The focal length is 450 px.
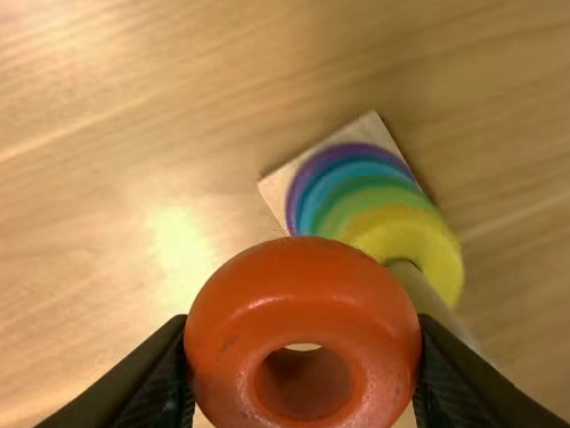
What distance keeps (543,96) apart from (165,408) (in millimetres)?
289

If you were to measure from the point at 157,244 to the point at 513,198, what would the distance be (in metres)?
0.236

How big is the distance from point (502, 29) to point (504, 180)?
96 millimetres

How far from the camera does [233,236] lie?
0.964 ft

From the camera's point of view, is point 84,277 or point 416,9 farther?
point 84,277

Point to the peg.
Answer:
(426, 290)

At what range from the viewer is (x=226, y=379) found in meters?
0.075

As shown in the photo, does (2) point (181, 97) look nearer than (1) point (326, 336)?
No

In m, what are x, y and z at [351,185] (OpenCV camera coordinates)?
(0.028, -0.012, 0.189)

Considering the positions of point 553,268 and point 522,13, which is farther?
point 553,268

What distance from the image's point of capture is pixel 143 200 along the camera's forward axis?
28.7cm

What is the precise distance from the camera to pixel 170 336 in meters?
0.082

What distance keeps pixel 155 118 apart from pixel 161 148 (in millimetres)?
19

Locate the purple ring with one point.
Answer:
[301,186]

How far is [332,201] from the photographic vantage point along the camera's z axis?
0.619ft

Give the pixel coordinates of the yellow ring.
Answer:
[432, 245]

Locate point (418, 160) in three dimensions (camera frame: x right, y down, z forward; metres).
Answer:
(0.086, -0.035, 0.283)

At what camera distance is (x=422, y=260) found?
151 millimetres

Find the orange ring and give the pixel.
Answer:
(301,285)

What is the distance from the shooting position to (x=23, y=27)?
0.856ft

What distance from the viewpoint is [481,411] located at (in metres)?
0.063
